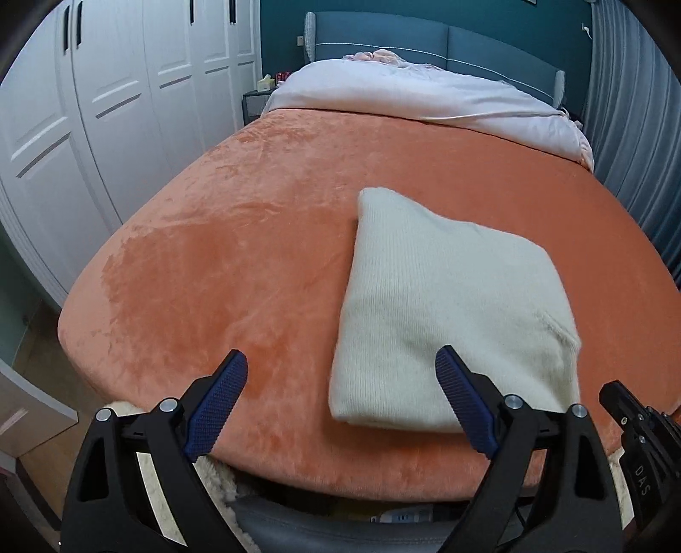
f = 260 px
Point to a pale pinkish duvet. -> [404, 94]
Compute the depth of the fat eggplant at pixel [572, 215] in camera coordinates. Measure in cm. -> Fat eggplant not found.
